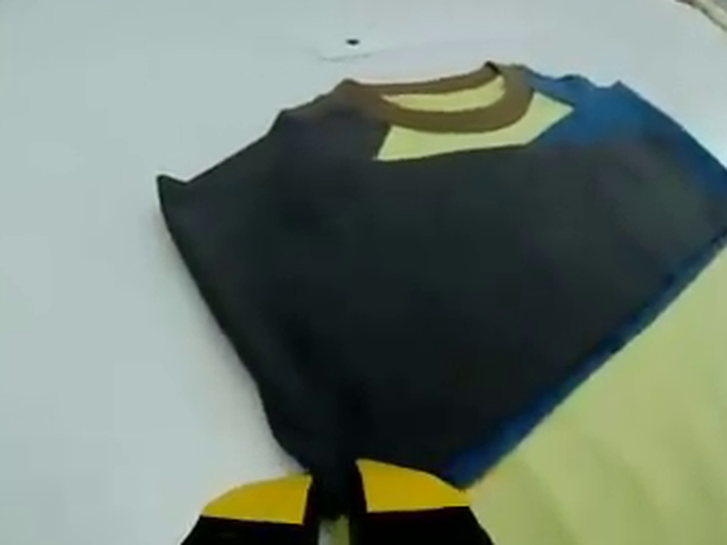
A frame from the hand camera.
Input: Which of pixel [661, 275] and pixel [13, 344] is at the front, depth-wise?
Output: pixel [13, 344]
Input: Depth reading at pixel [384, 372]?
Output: 14.0 cm
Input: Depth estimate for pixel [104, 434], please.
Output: 12.4 cm
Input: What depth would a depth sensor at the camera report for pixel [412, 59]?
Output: 29.9 cm
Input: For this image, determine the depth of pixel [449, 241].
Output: 17.9 cm
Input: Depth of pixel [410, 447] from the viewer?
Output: 12.5 cm
